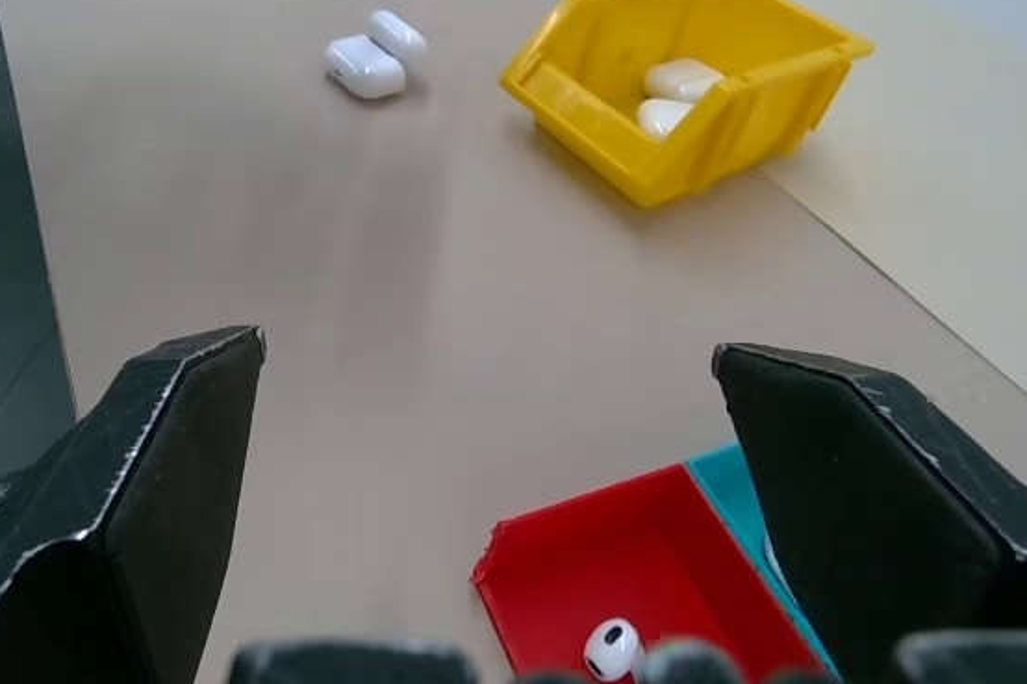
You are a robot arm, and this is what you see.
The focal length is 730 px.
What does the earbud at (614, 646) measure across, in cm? That'd be about 1.8 centimetres.
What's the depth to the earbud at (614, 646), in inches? It's about 8.5 inches away.
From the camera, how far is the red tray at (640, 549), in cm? The camera is 24.6 centimetres from the red tray at (640, 549).
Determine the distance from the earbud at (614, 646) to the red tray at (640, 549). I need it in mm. About 38 millimetres, straight-line.
